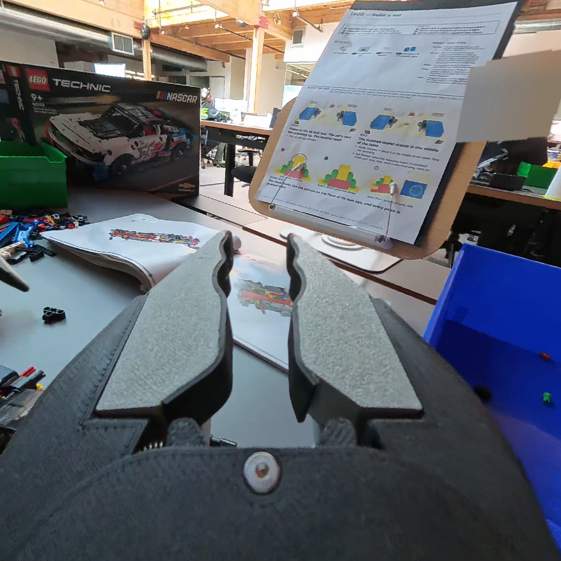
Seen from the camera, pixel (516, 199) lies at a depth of 1.316 m.
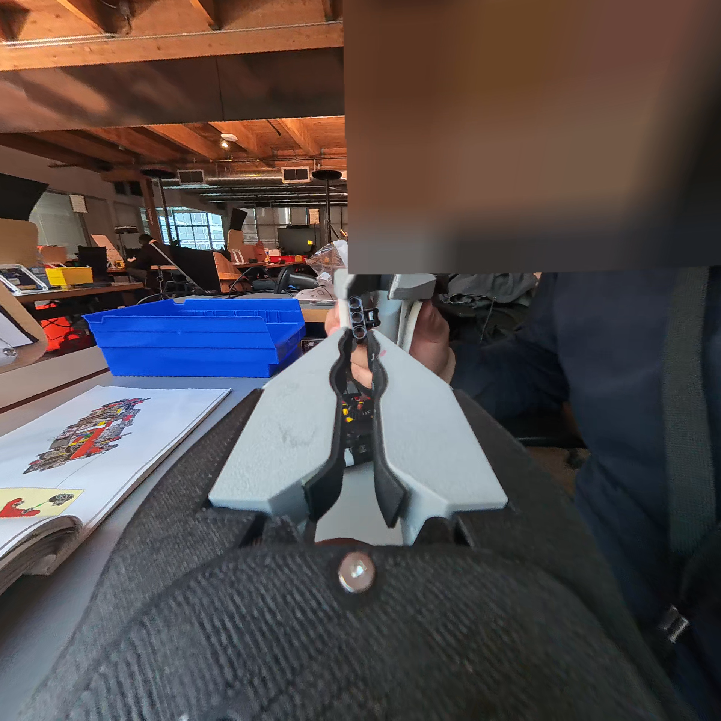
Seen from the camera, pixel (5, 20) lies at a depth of 3.384 m.
